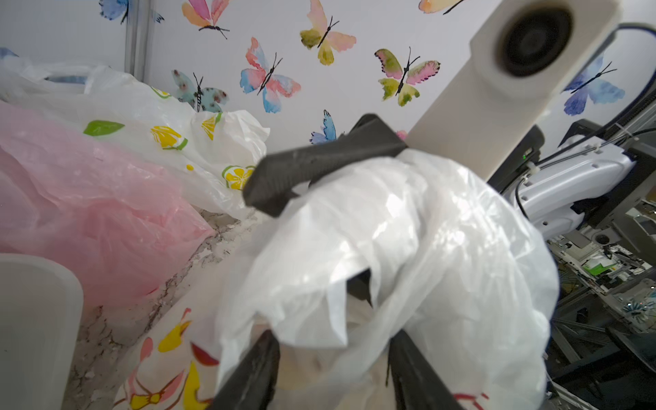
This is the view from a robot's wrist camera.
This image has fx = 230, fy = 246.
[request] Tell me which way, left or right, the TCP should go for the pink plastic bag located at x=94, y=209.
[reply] left
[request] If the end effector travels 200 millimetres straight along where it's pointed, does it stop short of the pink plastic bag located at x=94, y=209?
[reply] no
